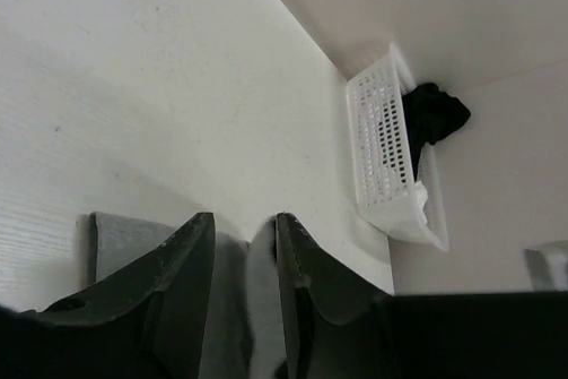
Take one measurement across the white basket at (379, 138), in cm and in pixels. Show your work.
Actual size: about 32.9 cm
Edges: (376, 63), (406, 240)
Size in the image = sqrt((406 - 376)^2 + (240 - 63)^2) = 180 px
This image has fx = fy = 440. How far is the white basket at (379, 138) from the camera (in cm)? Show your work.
Depth = focal length * actual size / size in the image = 440 * 32.9 / 180 = 80.4 cm
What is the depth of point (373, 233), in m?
0.796
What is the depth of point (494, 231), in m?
0.818
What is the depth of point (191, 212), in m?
0.387
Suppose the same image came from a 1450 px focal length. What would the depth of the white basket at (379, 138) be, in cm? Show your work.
Depth = focal length * actual size / size in the image = 1450 * 32.9 / 180 = 265.0 cm
